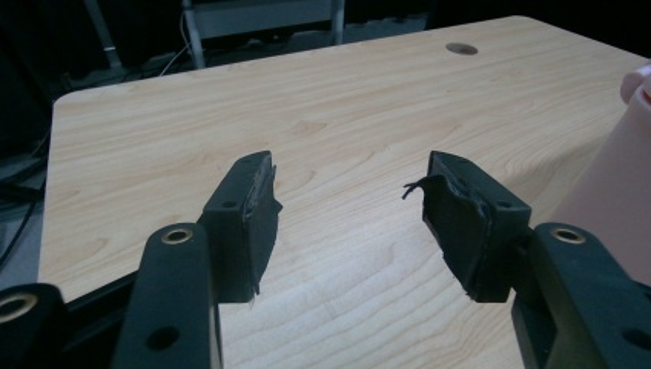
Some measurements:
the spot at <234, 308> camera range - 20.6 cm
the spot at <579, 65> distance to camera - 49.5 cm
the spot at <160, 14> distance to camera - 181.8 cm
the spot at <267, 16> distance from viewpoint - 162.4 cm
closer to camera (the spot at <429, 335> vs the spot at <358, 137>) - the spot at <429, 335>
the spot at <358, 137> to the spot at <234, 308> straight line - 20.4 cm
